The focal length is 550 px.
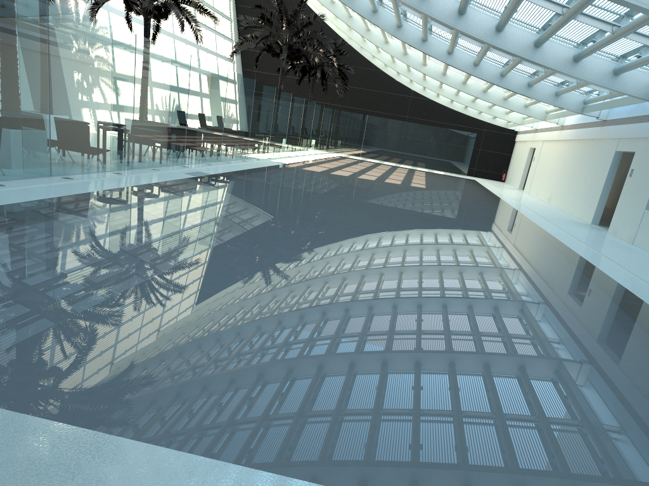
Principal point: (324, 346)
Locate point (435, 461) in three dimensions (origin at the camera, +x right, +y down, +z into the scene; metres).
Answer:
(0.61, 0.63, 3.02)

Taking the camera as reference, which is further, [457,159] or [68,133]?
[457,159]

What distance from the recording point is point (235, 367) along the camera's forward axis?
3705 mm

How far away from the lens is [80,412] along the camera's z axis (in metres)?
2.90

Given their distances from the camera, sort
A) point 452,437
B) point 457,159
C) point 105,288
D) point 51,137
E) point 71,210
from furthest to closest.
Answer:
1. point 457,159
2. point 51,137
3. point 71,210
4. point 105,288
5. point 452,437

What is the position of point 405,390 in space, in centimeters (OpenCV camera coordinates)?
(56, 31, 380)

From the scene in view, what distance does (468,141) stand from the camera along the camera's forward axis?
35.2 meters

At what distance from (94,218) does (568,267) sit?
25.1 feet

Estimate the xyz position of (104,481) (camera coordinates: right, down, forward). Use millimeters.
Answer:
(-955, 589, 2395)

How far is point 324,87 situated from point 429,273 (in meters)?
33.6

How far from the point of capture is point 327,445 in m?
2.99

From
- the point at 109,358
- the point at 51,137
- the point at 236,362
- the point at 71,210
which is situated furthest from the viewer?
the point at 51,137

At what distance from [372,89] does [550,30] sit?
2728 centimetres

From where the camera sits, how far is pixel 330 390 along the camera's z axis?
3.62 meters

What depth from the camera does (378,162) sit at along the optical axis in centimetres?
3558

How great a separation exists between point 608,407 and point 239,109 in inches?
668

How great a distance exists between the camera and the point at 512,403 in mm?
3890

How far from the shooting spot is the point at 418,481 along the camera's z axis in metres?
2.80

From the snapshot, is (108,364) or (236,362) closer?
(108,364)

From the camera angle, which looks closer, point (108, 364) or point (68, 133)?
point (108, 364)

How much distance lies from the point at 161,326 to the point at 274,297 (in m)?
1.38

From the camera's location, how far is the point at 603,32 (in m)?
11.3

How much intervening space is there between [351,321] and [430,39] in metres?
17.1
